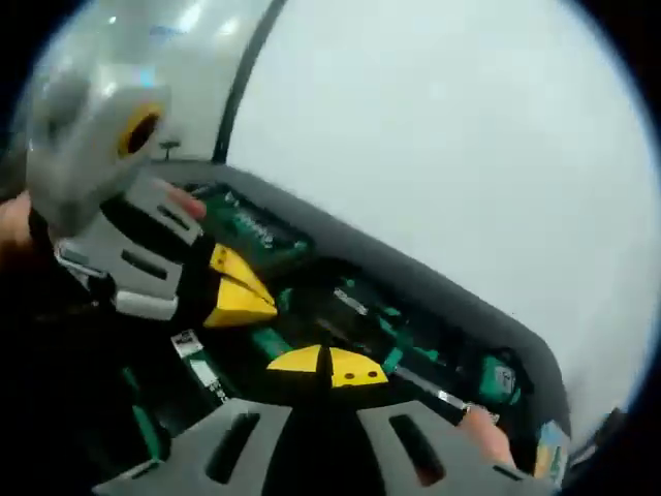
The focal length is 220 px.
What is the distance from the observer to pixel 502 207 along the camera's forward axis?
16.64 inches

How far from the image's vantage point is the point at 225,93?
2.174 ft

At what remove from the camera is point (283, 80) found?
0.573 meters

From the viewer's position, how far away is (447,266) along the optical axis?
19.80 inches

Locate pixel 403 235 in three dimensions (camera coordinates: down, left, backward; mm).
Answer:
(-29, -190, -536)

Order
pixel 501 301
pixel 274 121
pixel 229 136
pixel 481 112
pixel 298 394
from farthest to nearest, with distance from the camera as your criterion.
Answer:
pixel 229 136
pixel 274 121
pixel 501 301
pixel 481 112
pixel 298 394

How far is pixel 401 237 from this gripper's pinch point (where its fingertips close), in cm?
45.3

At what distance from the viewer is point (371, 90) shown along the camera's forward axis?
48.9 centimetres

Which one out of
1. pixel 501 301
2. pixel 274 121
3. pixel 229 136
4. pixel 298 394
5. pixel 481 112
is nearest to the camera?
pixel 298 394

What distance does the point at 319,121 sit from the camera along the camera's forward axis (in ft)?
1.842

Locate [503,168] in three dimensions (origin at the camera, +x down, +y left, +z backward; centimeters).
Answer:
(-19.9, -44.9, -40.2)

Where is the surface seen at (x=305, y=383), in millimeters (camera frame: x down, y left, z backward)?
(54, 9, -73)

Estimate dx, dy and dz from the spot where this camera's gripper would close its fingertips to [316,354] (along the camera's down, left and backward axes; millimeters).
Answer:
(-1, 18, 27)

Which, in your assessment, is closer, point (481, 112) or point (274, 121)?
point (481, 112)

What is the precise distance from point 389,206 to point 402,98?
306 millimetres

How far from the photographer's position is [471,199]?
17.91 inches

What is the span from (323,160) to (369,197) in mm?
167

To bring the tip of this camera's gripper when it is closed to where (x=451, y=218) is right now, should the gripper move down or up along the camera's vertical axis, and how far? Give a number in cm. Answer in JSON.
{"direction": "up", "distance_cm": 12.5}

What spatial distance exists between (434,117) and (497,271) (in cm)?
43.7

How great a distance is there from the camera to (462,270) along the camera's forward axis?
1.605 ft

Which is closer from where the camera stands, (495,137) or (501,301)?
(495,137)

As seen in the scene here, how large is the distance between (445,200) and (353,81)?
42.8 centimetres

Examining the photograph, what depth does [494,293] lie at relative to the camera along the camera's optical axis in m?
0.458

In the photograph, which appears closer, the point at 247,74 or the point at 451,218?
the point at 451,218

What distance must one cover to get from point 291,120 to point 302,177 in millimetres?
195

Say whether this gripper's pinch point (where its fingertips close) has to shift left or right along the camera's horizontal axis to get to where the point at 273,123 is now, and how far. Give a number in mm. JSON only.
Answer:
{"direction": "left", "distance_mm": 194}

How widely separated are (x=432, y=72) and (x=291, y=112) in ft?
1.462
